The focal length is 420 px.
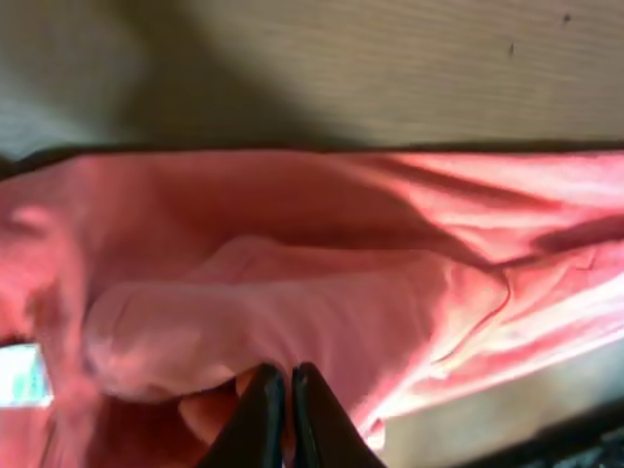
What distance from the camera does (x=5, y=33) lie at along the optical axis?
12.9 centimetres

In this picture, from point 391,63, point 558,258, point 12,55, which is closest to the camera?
point 12,55

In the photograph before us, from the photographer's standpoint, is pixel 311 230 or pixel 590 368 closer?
pixel 311 230

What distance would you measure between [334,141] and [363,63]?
0.118 ft

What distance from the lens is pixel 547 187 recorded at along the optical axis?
259 millimetres

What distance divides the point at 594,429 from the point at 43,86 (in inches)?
24.46

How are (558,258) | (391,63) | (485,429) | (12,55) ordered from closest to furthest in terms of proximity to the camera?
(12,55) < (391,63) < (558,258) < (485,429)

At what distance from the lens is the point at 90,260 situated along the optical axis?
0.492 feet

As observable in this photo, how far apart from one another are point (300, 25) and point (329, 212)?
8.1cm

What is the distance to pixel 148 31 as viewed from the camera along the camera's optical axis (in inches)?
5.78

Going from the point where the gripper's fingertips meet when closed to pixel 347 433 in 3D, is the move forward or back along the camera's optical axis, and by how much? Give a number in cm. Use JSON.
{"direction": "back", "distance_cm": 3.1}

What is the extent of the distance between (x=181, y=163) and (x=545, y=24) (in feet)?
0.660

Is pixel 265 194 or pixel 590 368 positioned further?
pixel 590 368

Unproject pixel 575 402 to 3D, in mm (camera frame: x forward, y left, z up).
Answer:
(450, -272, -175)

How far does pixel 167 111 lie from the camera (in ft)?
0.526

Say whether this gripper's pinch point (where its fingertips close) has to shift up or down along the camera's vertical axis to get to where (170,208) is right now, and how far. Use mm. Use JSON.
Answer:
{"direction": "up", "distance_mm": 44}

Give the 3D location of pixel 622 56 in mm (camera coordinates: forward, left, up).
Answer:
(262, -185, 106)

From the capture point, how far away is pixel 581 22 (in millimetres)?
236

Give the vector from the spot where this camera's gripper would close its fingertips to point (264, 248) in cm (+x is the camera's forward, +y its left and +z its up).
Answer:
(8.9, 1.5, 2.7)

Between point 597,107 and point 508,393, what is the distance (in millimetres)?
244

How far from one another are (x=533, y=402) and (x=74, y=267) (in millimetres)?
420

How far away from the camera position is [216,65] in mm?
162

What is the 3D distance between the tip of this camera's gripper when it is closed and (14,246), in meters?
0.107

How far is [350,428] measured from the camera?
0.065m

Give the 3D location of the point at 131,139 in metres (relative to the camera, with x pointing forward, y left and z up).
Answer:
(0.159, 0.070, 0.036)

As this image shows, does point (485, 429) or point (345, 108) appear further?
point (485, 429)

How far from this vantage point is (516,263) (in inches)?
10.87
